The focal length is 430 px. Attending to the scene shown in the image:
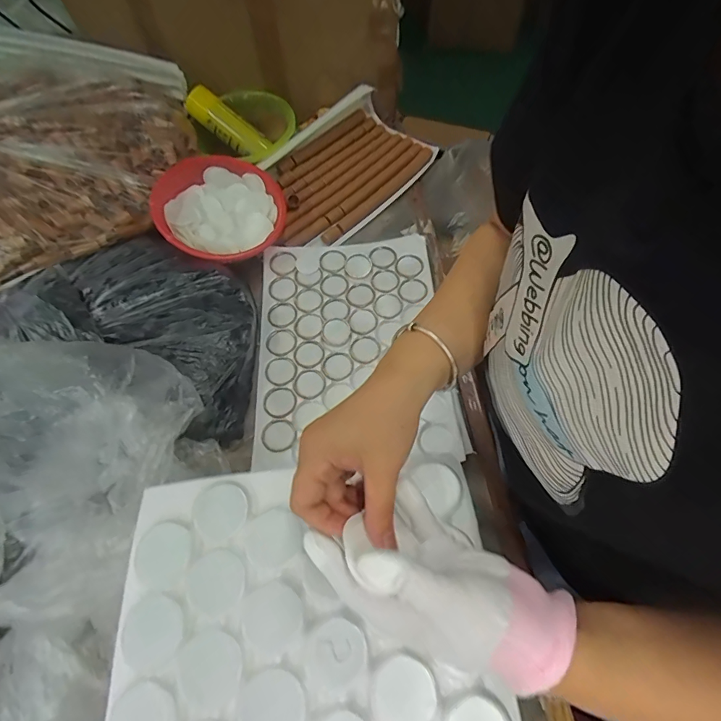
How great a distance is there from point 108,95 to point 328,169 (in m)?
0.443

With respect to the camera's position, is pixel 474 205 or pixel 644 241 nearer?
pixel 644 241

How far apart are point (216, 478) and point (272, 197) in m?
0.613

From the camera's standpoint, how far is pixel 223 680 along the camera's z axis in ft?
1.049

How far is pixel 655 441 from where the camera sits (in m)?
0.192

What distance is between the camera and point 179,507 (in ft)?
1.266

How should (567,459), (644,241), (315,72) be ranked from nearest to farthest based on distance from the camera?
(644,241), (567,459), (315,72)

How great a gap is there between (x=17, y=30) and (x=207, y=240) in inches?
19.31

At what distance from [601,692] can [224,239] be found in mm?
787

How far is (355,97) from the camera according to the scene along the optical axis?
932 millimetres

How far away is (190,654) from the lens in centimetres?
32.7

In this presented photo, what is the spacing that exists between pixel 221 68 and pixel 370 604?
3.502 feet

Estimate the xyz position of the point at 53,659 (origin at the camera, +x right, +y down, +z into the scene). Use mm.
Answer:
(-265, 258, 371)

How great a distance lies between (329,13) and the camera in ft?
3.002

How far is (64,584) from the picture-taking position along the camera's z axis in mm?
401

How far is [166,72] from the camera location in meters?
0.855

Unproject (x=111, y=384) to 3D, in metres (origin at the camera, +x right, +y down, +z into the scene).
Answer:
(-0.277, 0.027, 0.478)

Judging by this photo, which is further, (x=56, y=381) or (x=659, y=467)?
(x=56, y=381)

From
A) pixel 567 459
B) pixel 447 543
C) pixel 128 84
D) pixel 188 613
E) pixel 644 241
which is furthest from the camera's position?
pixel 128 84

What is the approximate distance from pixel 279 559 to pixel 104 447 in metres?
0.281

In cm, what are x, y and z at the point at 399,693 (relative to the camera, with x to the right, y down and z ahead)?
(2.8, 24.1, 31.0)

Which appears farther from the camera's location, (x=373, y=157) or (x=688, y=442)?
(x=373, y=157)

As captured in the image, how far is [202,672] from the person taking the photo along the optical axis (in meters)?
0.322
